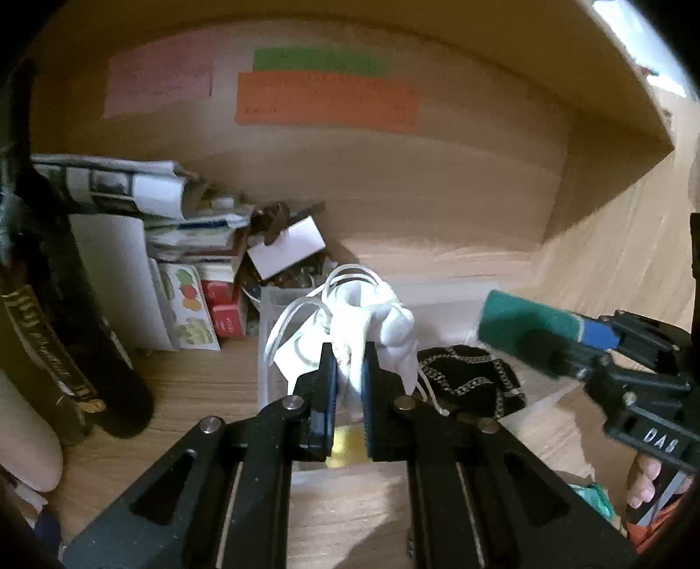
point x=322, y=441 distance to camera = 2.7 inches
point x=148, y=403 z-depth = 7.0 inches
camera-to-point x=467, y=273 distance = 16.9 inches
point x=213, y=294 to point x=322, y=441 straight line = 7.8 inches
